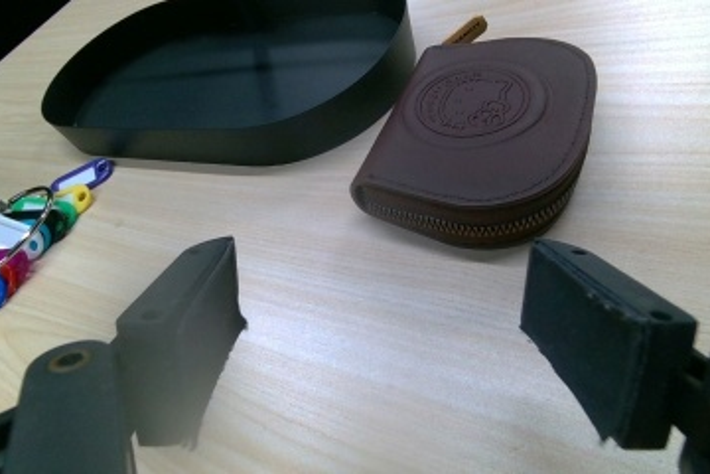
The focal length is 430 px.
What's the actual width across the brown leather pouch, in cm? My estimate is 8.3 centimeters.
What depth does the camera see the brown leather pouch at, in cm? Maybe 16.4 centimeters.
